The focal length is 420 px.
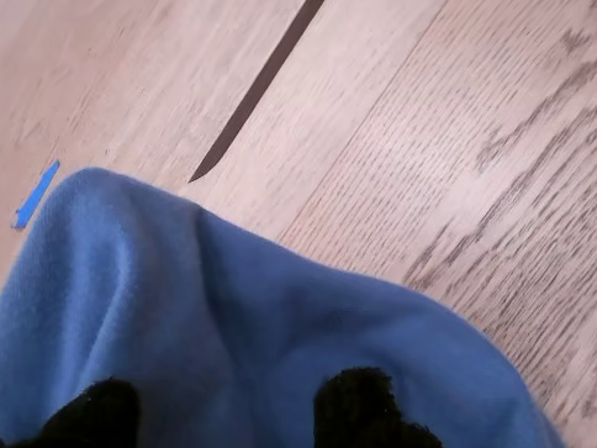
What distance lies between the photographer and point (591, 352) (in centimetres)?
14.8

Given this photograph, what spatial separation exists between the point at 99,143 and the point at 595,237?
12.77 inches

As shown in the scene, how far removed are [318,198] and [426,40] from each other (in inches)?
3.70

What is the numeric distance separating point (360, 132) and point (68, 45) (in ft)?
1.06

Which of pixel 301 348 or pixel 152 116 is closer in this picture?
pixel 301 348

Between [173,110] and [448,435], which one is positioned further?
[173,110]

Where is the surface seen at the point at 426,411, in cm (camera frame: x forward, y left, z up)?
(14.9, -4.6, -6.8)

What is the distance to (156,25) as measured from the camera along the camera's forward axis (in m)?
0.33

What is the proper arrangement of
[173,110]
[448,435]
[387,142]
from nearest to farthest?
[448,435]
[387,142]
[173,110]

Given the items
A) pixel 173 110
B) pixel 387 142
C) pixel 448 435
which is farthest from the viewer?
pixel 173 110

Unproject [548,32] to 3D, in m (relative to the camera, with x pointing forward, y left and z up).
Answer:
(0.186, -0.108, 0.082)

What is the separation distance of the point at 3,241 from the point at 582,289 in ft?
1.38

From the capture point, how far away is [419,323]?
0.16 m

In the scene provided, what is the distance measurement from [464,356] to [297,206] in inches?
4.40

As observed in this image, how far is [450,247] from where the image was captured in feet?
0.59

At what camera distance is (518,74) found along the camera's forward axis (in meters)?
0.19

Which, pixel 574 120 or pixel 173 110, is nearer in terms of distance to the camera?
pixel 574 120

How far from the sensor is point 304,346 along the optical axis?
16.1 centimetres

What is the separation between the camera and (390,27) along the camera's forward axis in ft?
0.74

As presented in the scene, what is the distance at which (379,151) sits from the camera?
0.21 metres

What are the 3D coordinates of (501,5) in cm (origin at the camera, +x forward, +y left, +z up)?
(19.9, -9.3, 10.0)

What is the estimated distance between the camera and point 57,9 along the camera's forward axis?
16.65 inches

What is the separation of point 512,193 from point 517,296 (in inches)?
1.68
